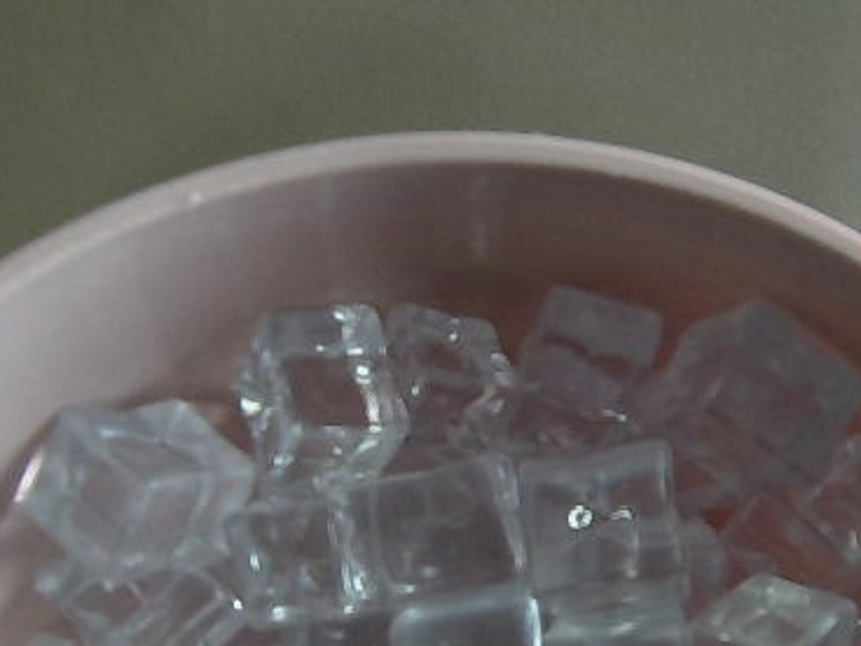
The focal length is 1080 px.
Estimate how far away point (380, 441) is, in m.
0.172
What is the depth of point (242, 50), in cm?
22.0
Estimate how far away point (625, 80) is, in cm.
22.8
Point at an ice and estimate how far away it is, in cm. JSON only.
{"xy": [134, 490], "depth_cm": 16.4}
